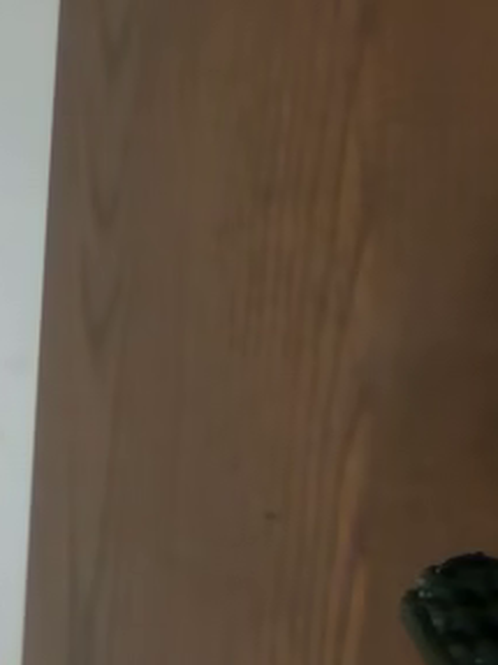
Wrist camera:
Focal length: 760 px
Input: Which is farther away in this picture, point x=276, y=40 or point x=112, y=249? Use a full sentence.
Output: Of point x=276, y=40 and point x=112, y=249, the more remote from the camera is point x=112, y=249.
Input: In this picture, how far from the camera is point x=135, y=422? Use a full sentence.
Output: Measured from the camera, point x=135, y=422 is 47.9 centimeters away.
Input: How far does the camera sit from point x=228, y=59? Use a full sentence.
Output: Point x=228, y=59 is at a depth of 39.9 centimeters.
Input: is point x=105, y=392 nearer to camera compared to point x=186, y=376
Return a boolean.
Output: false
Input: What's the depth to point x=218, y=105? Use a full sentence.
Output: The camera is separated from point x=218, y=105 by 40.7 centimeters.
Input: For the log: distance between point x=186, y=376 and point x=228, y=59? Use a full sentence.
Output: Measured in 3D, the distance from point x=186, y=376 to point x=228, y=59 is 17.9 centimeters.
